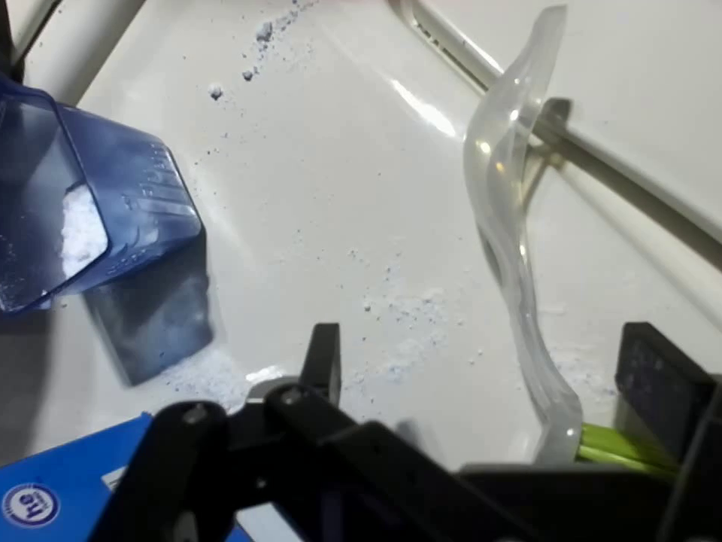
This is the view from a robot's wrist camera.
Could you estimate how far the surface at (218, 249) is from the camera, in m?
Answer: 0.266 m
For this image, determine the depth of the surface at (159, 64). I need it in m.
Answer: 0.276 m
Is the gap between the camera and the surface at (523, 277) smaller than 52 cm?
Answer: Yes
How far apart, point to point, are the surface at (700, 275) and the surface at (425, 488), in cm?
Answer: 18.6 cm
